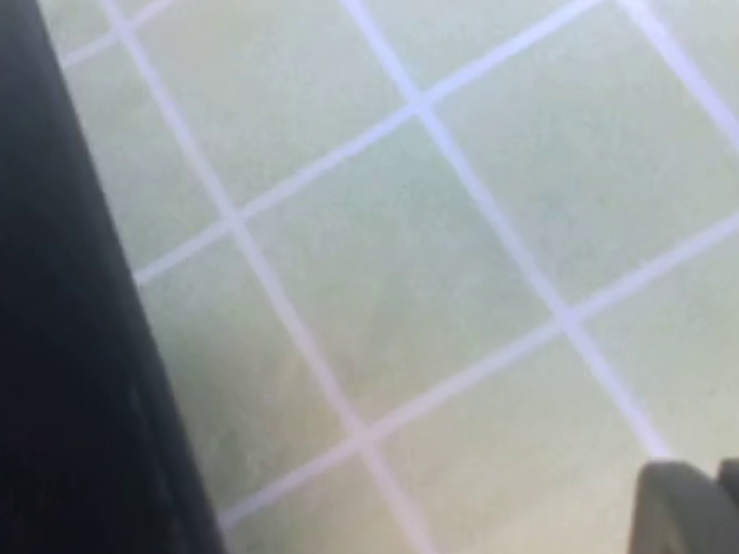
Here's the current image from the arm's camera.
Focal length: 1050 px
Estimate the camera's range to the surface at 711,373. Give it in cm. 18 cm
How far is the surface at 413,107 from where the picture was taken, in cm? 20 cm
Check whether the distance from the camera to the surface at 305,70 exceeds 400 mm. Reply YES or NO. NO
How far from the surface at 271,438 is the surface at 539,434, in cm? 5 cm
